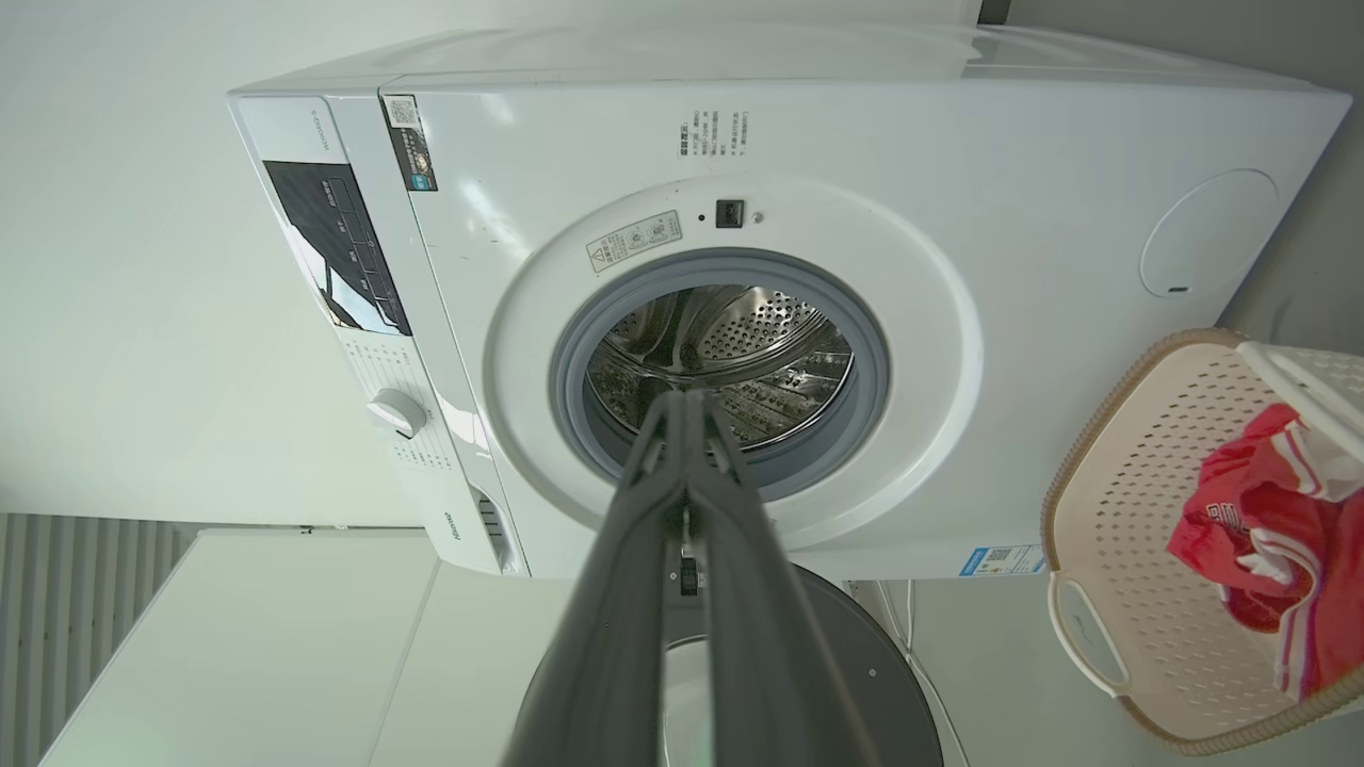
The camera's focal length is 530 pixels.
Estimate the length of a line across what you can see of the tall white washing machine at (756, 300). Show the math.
True size ≈ 80.5 cm
Edges: (317, 295), (1223, 307)
Apparent size = √((1223 - 317)² + (307 - 295)²) = 906 px
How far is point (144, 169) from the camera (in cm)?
99.8
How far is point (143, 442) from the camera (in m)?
1.480
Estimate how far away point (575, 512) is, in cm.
64.4
